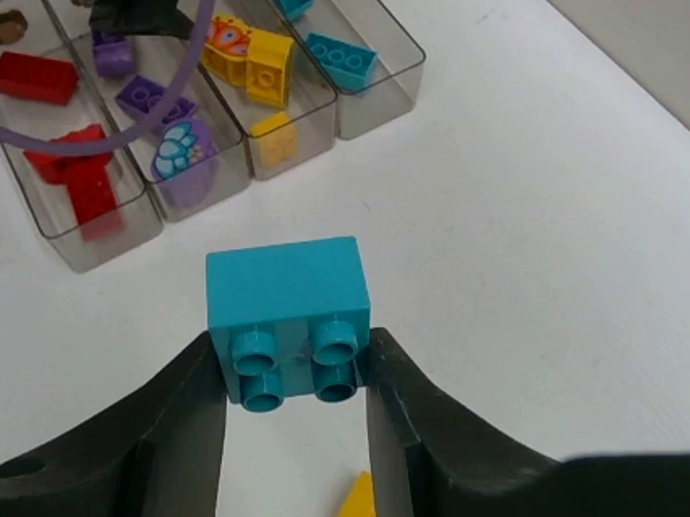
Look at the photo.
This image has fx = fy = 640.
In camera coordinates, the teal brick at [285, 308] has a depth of 125 millimeters.
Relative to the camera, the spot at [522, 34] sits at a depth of 588 millimeters.
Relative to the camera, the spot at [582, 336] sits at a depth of 466 millimeters.
